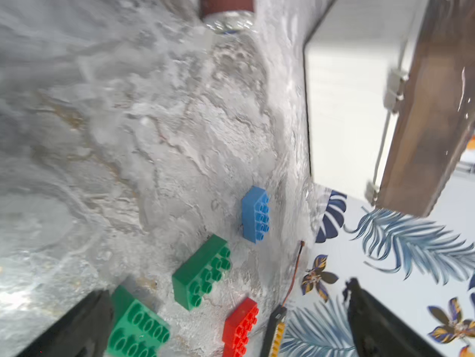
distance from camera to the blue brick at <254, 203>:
306mm
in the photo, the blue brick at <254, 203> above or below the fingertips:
above
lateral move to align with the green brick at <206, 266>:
22mm to the left
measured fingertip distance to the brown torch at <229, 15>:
161mm
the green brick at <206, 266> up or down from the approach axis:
down
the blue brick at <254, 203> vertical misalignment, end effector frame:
93mm down
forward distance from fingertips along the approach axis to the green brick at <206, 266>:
112mm
